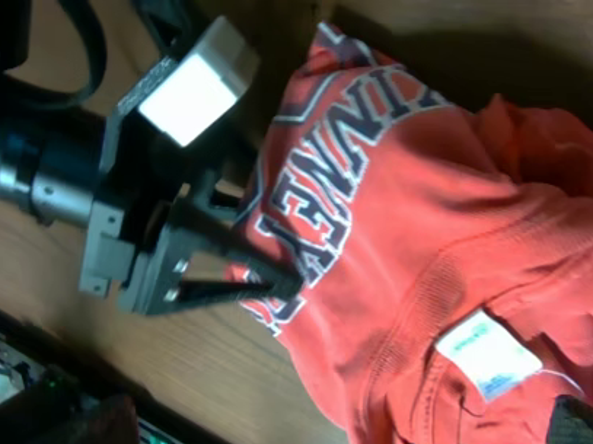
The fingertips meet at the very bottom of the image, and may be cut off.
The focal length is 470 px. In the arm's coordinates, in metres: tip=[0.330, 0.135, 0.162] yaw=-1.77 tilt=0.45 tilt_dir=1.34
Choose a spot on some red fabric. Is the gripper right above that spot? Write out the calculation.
Red fabric: pixel (509, 220)
Where the gripper would land: (466, 247)
Error right in the picture ≈ 0.014 m
Error up in the picture ≈ 0.013 m
Picture right, in the arm's axes = (cos(yaw), sin(yaw)) = (cos(-1.77), sin(-1.77)) = (-0.198, -0.980)
Picture up, in the arm's axes = (-sin(yaw), cos(yaw)) = (0.980, -0.198)
Move = error right * picture right + error up * picture up = 0.014 * (-0.198, -0.980) + 0.013 * (0.980, -0.198) = (0.010, -0.016) m
Goal = tip + move = (0.330, 0.135) + (0.010, -0.016) = (0.340, 0.119) m
Length of the move = sqrt(0.010^2 + (-0.016)^2) = 0.019 m
Lined up (within 0.02 m)? 0.019 < 0.02, so yes
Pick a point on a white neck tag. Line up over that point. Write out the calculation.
White neck tag: pixel (480, 347)
Where the gripper would land: (466, 247)
Error right in the picture ≈ 0.011 m
Error up in the picture ≈ -0.043 m
Picture right, in the arm's axes = (cos(yaw), sin(yaw)) = (cos(-1.77), sin(-1.77)) = (-0.198, -0.980)
Picture up, in the arm's axes = (-sin(yaw), cos(yaw)) = (0.980, -0.198)
Move = error right * picture right + error up * picture up = 0.011 * (-0.198, -0.980) + (-0.043) * (0.980, -0.198) = (-0.044, -0.002) m
Goal = tip + move = (0.330, 0.135) + (-0.044, -0.002) = (0.286, 0.133) m
Length of the move = sqrt((-0.044)^2 + (-0.002)^2) = 0.044 m
Lined up before moving (within 0.02 m)? 0.044 >= 0.02, so no
